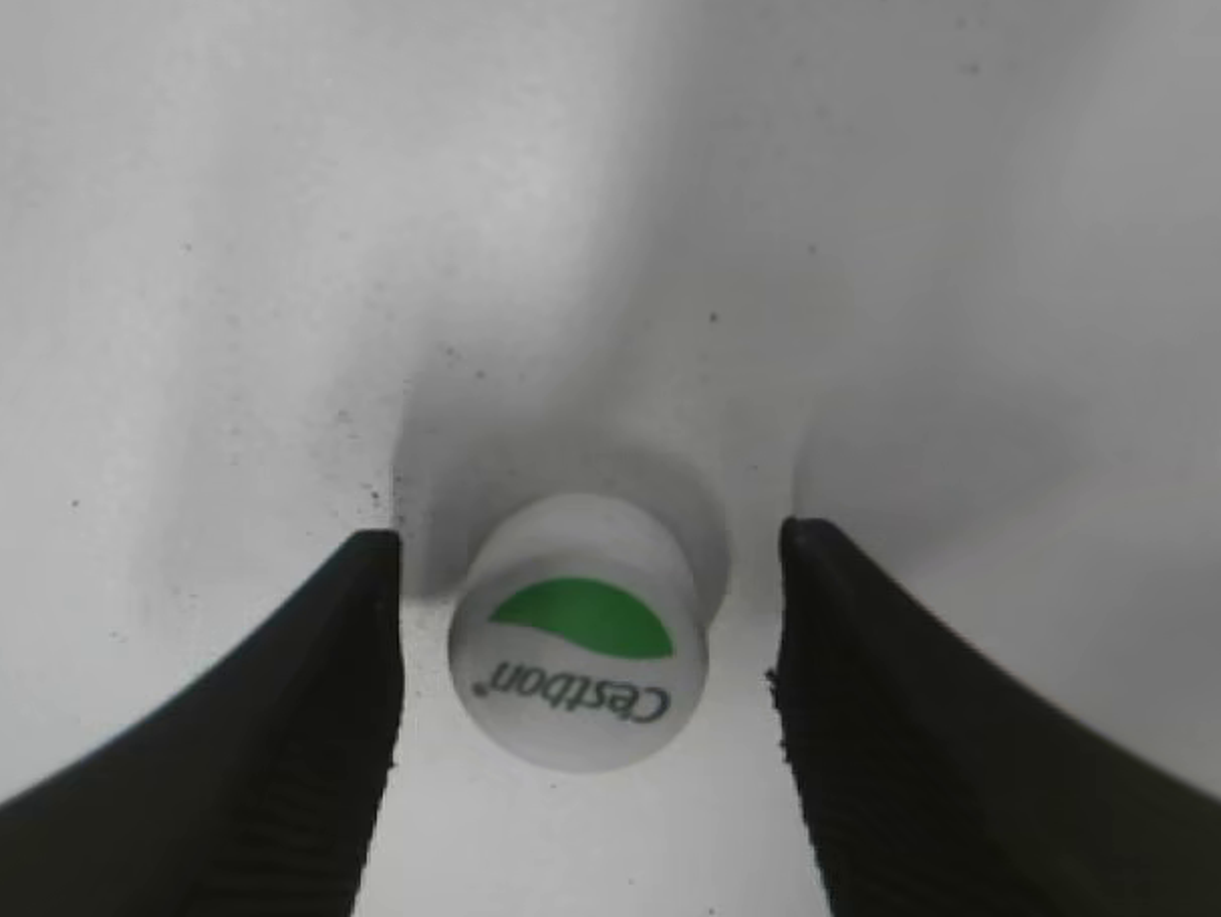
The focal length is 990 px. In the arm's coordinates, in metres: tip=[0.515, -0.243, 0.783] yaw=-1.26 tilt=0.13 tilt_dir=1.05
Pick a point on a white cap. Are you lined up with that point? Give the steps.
White cap: at (579, 656)
Going straight down, the gripper lands at: (591, 602)
Error right in the image ≈ -0.002 m
Error up in the image ≈ -0.003 m
Image right, in the arm's axes = (cos(yaw), sin(yaw)) = (cos(-1.26), sin(-1.26)) = (0.306, -0.952)
Image up, in the arm's axes = (-sin(yaw), cos(yaw)) = (0.952, 0.306)
Move = error right × image right + error up × image up = -0.002 × (0.306, -0.952) + (-0.003) × (0.952, 0.306) = (-0.003, 0.001) m
Goal = tip + move = (0.515, -0.243) + (-0.003, 0.001) = (0.512, -0.242) m
Length of the move = √((-0.003)² + 0.001²) = 0.003 m
Lined up (within 0.02 m)? 0.003 < 0.02, so yes
